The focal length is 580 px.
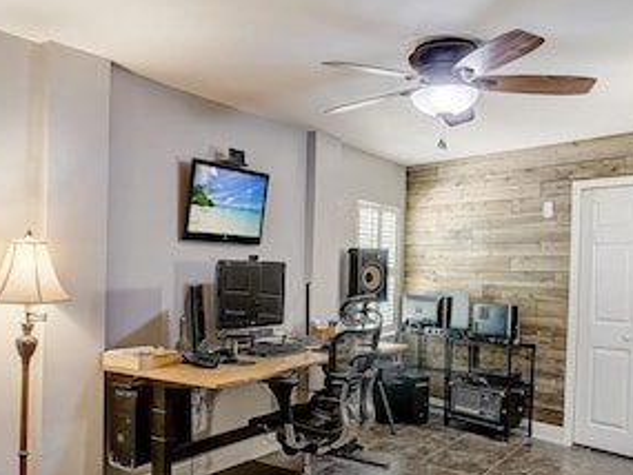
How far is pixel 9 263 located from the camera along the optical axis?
258 centimetres

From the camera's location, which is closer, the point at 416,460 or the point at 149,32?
the point at 149,32

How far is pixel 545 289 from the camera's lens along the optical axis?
17.3 ft

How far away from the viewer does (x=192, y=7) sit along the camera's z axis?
262 cm

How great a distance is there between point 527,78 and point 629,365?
295 centimetres

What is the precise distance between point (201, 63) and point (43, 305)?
5.20 ft

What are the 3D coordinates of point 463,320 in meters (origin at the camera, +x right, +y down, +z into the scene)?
(1.30, 0.79, 5.49)

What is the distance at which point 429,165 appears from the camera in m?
6.14

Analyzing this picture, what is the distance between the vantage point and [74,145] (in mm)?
3033

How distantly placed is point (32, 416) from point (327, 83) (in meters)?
2.54

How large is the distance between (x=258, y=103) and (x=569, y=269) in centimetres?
296

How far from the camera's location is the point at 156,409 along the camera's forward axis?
9.87 feet

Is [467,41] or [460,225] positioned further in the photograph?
[460,225]

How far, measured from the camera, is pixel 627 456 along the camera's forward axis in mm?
4727

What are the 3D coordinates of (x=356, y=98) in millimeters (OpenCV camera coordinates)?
(233, -902, 4032)

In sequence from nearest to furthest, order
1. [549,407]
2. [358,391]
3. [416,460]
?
1. [358,391]
2. [416,460]
3. [549,407]

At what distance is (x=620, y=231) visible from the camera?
493 cm

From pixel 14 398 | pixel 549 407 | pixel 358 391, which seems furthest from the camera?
pixel 549 407

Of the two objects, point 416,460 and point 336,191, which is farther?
point 336,191

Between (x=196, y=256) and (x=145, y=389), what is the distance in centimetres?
112

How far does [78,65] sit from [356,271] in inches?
120

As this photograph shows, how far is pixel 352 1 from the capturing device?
2565 millimetres

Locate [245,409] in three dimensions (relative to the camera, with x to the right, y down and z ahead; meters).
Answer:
(-0.54, 1.28, 4.17)
